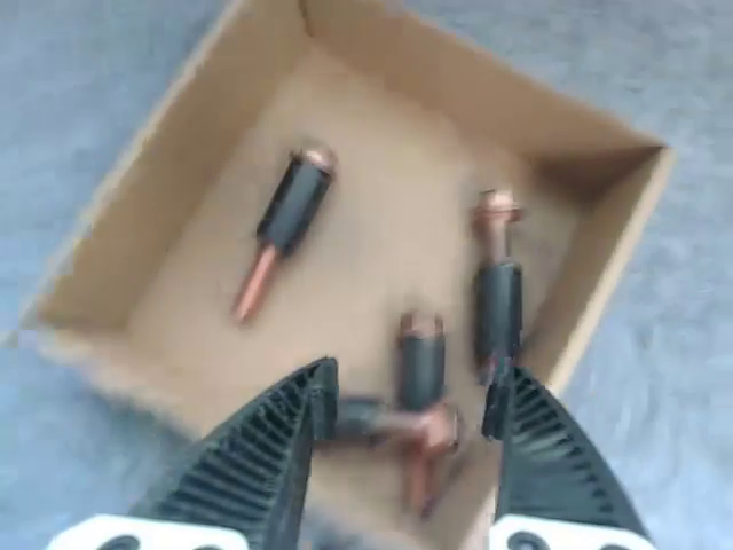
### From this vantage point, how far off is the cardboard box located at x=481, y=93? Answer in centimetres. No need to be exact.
20 centimetres

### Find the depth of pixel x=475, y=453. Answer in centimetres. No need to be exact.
19 centimetres

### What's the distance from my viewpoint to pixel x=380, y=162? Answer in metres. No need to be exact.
0.22 metres

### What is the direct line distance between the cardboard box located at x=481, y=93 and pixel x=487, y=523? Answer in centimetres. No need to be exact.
15 centimetres

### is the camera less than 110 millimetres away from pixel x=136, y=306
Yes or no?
no

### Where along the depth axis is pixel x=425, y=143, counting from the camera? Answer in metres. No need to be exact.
0.22 metres

